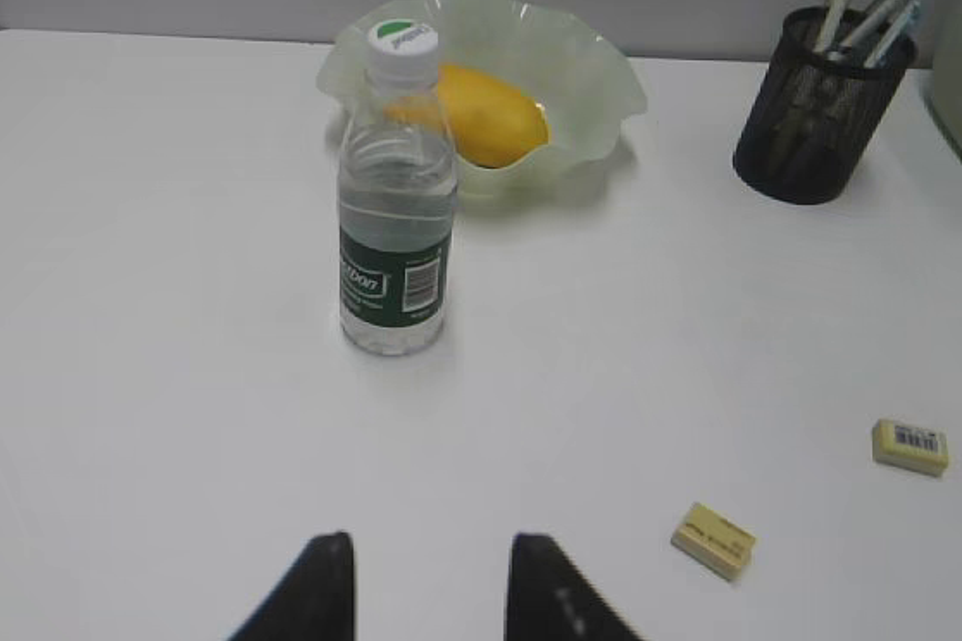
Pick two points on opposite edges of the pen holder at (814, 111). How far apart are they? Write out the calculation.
Physical span ≈ 7.4 cm
Edge pixels: (761, 87), (872, 130)
Span in the image = √((872 - 761)² + (130 - 87)²) = 119 px
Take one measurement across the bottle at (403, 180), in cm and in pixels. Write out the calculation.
Physical span ≈ 5.7 cm
Edge pixels: (337, 180), (457, 180)
Span in the image = 457 - 337 = 120 px
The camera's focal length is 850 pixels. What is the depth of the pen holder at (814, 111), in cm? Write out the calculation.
Depth = focal length × physical span / span in the image = 850 × 7.4 / 119 = 52.9 cm
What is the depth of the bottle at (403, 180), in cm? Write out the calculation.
Depth = focal length × physical span / span in the image = 850 × 5.7 / 120 = 40.4 cm
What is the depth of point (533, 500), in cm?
41.2
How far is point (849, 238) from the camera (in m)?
0.56
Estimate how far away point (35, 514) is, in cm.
39.2
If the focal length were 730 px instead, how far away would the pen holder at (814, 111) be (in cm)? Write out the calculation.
Depth = focal length × physical span / span in the image = 730 × 7.4 / 119 = 45.4 cm
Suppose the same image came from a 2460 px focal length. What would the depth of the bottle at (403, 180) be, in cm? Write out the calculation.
Depth = focal length × physical span / span in the image = 2460 × 5.7 / 120 = 116.8 cm
